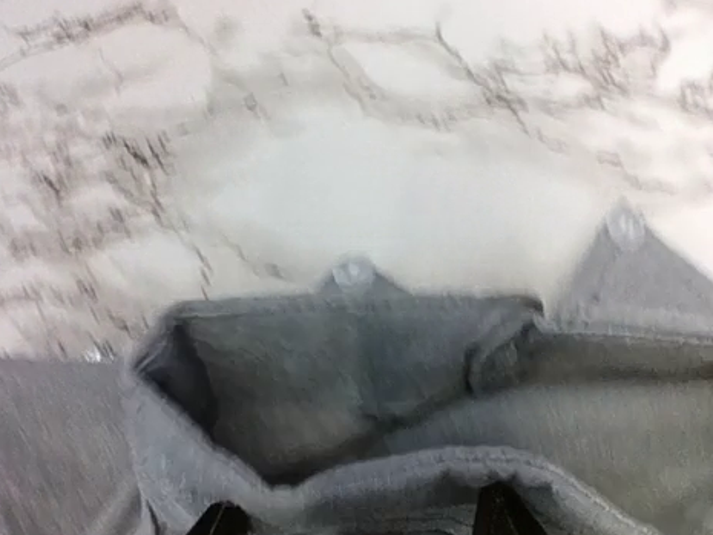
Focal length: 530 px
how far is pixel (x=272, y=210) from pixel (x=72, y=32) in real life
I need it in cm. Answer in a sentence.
distance from pixel (x=72, y=32) to pixel (x=272, y=210) is roughly 15.0 centimetres

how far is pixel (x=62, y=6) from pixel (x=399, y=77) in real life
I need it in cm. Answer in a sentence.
distance from pixel (x=399, y=77) to pixel (x=62, y=6) is roughly 18.4 centimetres

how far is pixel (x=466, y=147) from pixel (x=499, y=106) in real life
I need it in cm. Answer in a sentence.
distance from pixel (x=499, y=106) to pixel (x=466, y=147) is roughly 2.1 centimetres

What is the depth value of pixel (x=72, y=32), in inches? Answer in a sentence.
Along the camera's viewing axis, pixel (x=72, y=32) is 8.3 inches out.

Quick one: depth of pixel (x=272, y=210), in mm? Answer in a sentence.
Looking through the camera, pixel (x=272, y=210) is about 165 millimetres away.

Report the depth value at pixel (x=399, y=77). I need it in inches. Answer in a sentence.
The depth of pixel (x=399, y=77) is 7.0 inches.

